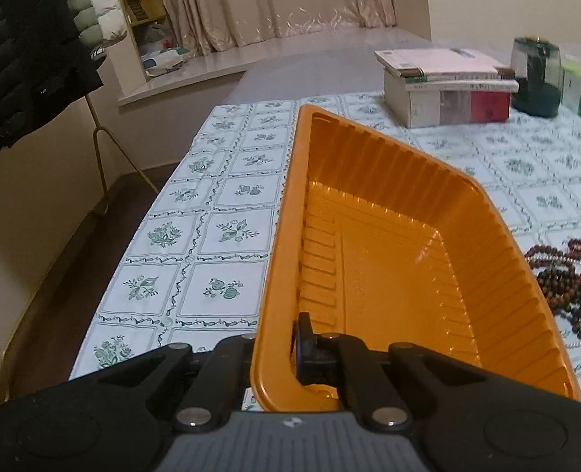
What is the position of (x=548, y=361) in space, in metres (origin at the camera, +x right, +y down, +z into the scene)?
(0.160, 0.078, 0.151)

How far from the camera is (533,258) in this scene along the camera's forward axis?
0.896 ft

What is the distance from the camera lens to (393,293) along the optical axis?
23.2cm

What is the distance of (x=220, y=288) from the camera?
330 mm

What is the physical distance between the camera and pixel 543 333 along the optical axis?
161mm

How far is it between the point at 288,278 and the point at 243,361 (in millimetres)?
48

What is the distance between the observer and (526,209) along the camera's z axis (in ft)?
1.084

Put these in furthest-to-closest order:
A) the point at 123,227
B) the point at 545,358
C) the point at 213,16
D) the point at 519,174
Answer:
the point at 213,16, the point at 123,227, the point at 519,174, the point at 545,358

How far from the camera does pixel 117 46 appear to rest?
1.303 meters

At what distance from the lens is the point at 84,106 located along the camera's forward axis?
4.003ft

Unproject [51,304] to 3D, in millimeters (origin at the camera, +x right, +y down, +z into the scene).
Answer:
(-992, 282, 1104)

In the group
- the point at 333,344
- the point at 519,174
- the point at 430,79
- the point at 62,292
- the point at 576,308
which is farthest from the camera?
the point at 62,292

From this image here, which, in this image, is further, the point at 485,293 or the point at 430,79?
the point at 430,79

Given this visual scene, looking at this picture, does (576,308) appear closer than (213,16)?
Yes

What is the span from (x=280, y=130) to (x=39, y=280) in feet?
3.810

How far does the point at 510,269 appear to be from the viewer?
206mm

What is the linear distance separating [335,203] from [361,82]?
60.7 centimetres

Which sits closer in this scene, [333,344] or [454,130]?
[333,344]

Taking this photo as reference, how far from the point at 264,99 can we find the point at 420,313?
0.670m

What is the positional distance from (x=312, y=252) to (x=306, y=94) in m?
0.616

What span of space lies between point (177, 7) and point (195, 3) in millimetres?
140

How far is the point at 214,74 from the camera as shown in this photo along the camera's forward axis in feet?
4.381

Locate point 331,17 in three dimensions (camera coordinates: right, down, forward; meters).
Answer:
(0.250, -1.363, 1.747)
